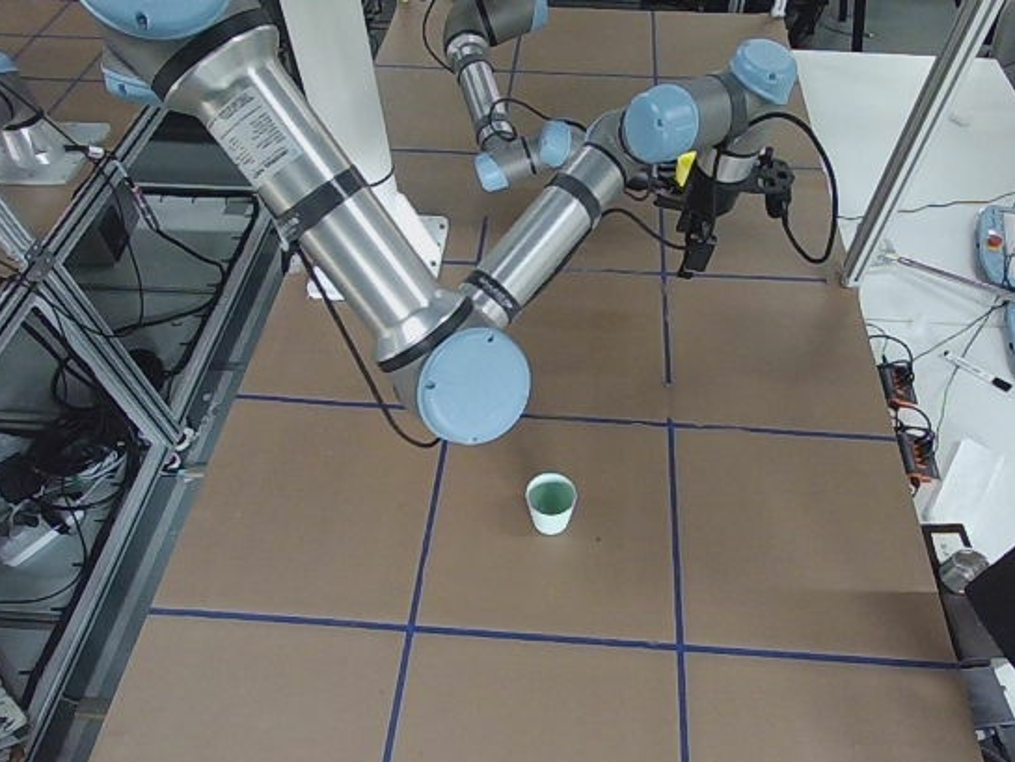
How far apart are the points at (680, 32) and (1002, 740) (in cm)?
200.3
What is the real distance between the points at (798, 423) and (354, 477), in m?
0.79
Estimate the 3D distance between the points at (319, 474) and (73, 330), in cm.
95.8
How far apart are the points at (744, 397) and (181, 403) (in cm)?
174.5
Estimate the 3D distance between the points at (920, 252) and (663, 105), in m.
1.23
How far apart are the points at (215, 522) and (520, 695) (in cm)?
57.0
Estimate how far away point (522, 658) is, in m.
1.00
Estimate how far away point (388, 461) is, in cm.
119.1
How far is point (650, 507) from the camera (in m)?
1.14
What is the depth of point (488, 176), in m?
1.36
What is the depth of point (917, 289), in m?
1.59
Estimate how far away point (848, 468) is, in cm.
118.7
